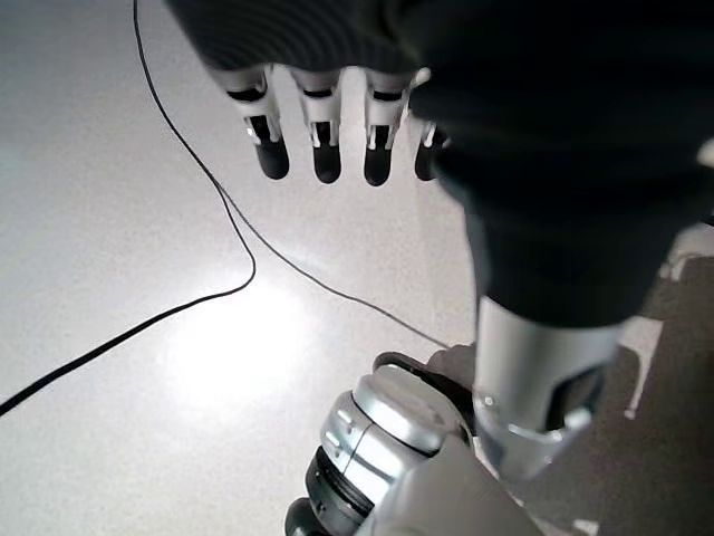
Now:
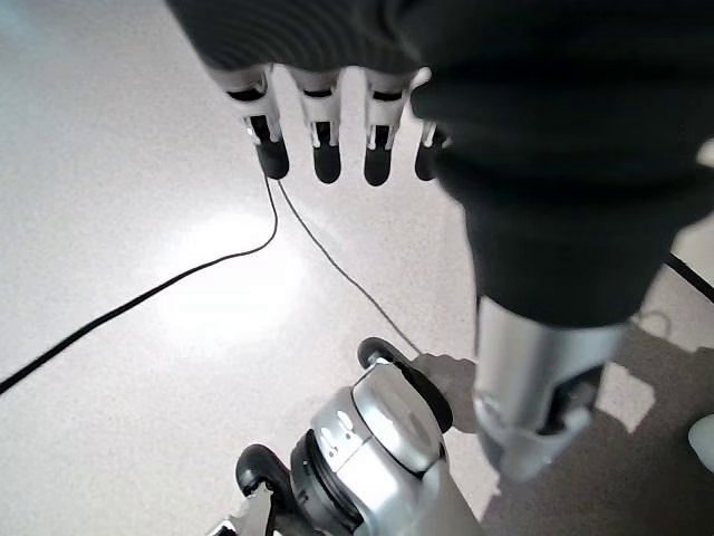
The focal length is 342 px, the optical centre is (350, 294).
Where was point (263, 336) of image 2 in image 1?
[274, 383]
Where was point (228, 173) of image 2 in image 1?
[200, 235]
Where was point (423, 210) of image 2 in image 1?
[396, 216]
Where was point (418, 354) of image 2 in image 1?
[434, 356]
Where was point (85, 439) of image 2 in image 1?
out of view
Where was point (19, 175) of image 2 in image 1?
out of view
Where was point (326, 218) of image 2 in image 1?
[305, 249]
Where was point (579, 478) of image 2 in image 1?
[636, 436]
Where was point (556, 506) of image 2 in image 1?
[622, 473]
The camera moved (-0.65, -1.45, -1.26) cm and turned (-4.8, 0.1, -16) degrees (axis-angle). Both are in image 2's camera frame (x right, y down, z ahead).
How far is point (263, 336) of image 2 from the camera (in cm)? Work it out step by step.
Same point in image 1: (274, 383)
Lens distortion: small
With the camera's turn undone = (274, 383) rotated by (4.8, -0.1, 16) degrees = (257, 329)
Shift in y = 329 - 336 = -7 px, too small to triangulate
Depth by eye ≈ 61.9 cm
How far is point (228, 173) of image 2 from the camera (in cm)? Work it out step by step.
Same point in image 1: (200, 235)
Lens distortion: small
With the camera's turn undone = (200, 235) rotated by (4.8, -0.1, 16) degrees = (222, 165)
Shift in y = 165 - 173 = -8 px, too small to triangulate
Depth by eye ≈ 70.1 cm
